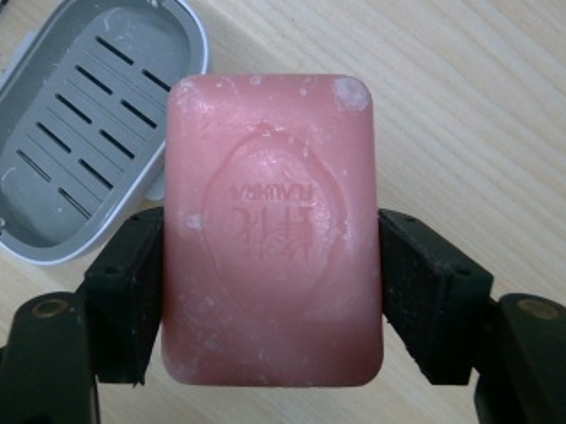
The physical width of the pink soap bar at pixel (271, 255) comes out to 5 cm.
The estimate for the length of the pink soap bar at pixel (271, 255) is 7 cm.
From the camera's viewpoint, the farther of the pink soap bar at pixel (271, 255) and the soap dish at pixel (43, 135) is the soap dish.
